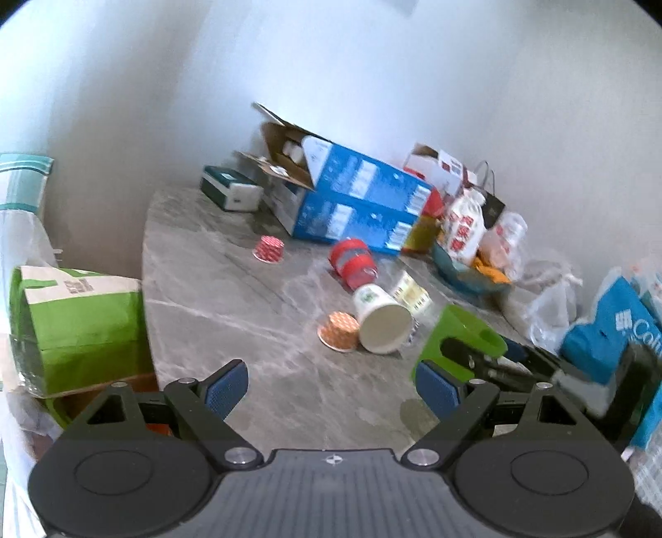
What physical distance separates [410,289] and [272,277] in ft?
0.674

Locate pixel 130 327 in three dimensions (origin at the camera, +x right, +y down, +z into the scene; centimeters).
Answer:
(-29.0, 4.8, 37.8)

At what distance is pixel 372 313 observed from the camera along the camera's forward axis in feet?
1.170

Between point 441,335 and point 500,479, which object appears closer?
point 500,479

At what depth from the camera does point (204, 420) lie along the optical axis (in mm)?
73

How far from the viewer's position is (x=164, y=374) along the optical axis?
236 mm

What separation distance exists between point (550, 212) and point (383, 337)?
953mm

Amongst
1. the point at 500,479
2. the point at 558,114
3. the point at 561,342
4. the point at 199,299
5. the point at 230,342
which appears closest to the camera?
the point at 500,479

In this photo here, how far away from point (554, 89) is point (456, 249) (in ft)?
3.021

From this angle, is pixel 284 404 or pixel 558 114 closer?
pixel 284 404

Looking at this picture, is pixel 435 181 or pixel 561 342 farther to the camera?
pixel 435 181

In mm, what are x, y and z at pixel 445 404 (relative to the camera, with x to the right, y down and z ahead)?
(47, 45, 115)

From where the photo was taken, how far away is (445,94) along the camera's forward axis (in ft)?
2.766

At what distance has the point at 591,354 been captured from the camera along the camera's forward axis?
0.533 metres

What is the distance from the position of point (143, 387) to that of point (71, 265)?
0.496m

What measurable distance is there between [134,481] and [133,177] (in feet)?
2.461

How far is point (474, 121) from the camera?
96.8cm

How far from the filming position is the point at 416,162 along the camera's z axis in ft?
3.016

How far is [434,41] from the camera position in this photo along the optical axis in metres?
0.694

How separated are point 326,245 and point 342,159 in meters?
0.185

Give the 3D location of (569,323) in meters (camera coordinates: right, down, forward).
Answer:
(0.653, 0.080, 0.659)

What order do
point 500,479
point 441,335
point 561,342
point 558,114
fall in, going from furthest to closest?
point 558,114
point 561,342
point 441,335
point 500,479

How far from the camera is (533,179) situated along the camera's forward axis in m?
0.923
